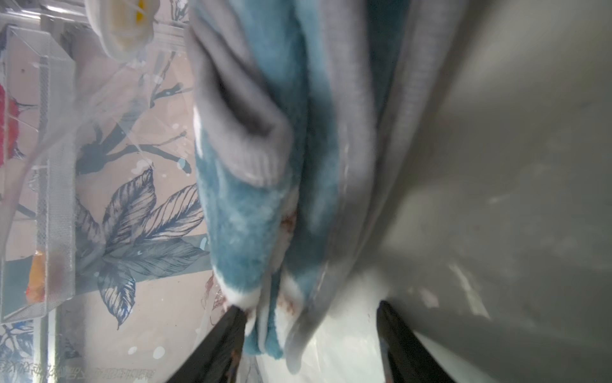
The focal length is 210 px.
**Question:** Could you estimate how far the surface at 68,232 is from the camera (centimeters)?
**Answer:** 40.3 cm.

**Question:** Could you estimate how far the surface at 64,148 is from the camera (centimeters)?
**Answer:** 41.1 cm.

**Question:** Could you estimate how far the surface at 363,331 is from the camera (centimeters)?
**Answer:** 11.3 cm.

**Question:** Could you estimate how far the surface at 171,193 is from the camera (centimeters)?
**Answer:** 51.8 cm.

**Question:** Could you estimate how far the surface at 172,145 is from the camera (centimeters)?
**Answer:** 52.9 cm.

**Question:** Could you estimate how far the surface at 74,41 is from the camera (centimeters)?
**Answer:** 46.4 cm.

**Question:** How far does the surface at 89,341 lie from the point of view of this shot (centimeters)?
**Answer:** 43.9 cm.

